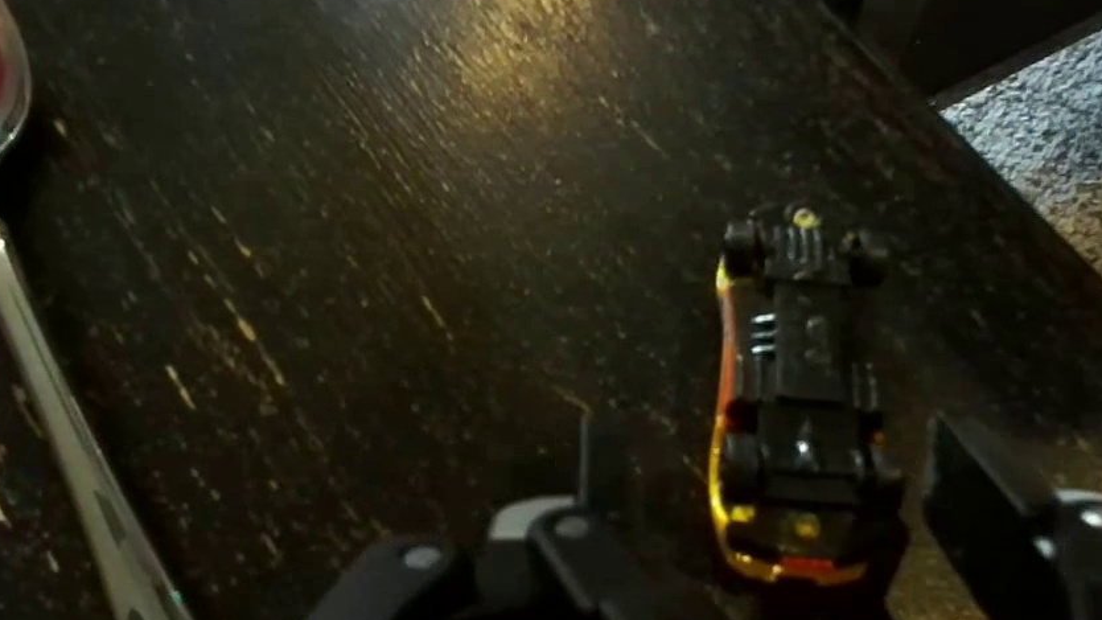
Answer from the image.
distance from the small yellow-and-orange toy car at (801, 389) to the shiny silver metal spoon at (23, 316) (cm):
14
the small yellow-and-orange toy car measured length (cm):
7
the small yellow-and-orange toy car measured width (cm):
3
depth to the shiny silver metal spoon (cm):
18
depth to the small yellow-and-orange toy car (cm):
17
